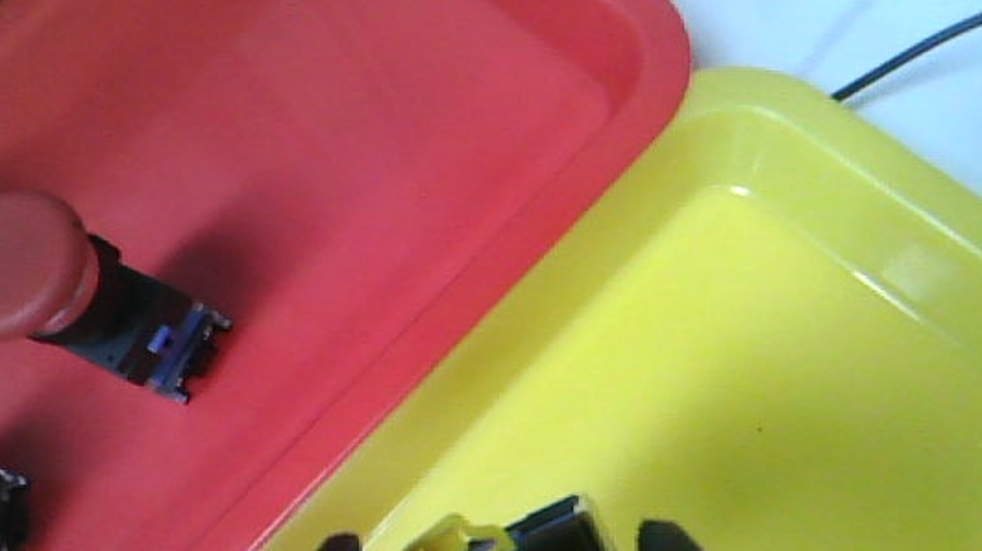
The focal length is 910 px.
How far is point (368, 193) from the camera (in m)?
0.293
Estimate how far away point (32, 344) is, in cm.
29.8
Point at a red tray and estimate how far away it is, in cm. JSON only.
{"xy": [333, 132], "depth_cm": 30.2}
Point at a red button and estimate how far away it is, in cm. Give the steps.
Location: (15, 263)
Edges: (17, 193), (17, 335)
Size in pixels = 335 - 193 = 142 px
Real size: about 3.6 cm
Depth = focal length * real size / size in pixels = 910 * 3.6 / 142 = 23.1 cm
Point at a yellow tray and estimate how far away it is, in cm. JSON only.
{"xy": [792, 350], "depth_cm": 25.7}
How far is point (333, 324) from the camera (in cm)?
28.3
